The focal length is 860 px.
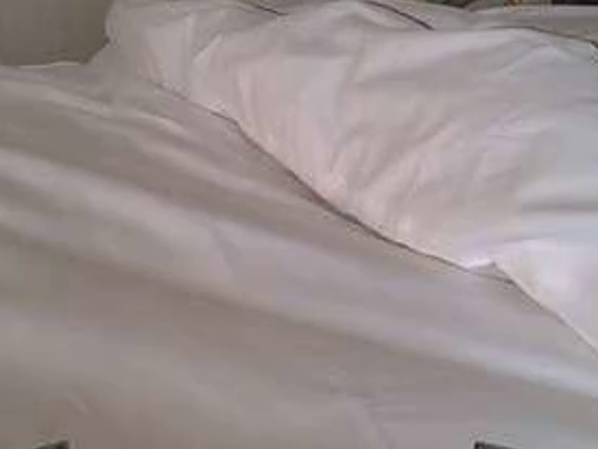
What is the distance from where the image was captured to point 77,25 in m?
3.27

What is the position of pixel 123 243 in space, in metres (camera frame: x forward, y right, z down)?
(0.512, -0.106, 0.012)

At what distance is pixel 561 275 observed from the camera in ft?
1.32

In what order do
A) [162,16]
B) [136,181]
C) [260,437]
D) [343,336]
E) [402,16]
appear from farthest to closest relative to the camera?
[162,16]
[402,16]
[136,181]
[343,336]
[260,437]

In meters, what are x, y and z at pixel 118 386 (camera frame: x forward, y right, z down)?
(0.357, -0.077, 0.069)

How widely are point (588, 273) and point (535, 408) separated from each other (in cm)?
7.2

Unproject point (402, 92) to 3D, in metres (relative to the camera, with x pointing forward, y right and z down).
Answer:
(0.574, 0.067, -0.086)

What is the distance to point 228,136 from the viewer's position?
0.82m

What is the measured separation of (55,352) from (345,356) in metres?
0.13

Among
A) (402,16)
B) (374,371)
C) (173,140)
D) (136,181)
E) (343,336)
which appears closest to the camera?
(374,371)

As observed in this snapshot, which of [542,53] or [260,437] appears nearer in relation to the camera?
[260,437]

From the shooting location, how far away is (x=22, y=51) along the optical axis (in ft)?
10.54

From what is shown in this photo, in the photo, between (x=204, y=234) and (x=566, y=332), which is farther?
(x=204, y=234)

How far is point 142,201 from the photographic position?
0.55 meters

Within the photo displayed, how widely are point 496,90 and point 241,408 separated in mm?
256

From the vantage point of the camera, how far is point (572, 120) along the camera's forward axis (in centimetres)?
44.4

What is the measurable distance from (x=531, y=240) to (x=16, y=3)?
3086 millimetres

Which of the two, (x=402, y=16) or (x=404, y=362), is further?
(x=402, y=16)

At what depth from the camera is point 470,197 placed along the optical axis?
46.3cm

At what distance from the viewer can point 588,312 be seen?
392 millimetres

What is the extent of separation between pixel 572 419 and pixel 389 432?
0.248ft

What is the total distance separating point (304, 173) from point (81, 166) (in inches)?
6.66

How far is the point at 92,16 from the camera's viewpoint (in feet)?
10.74
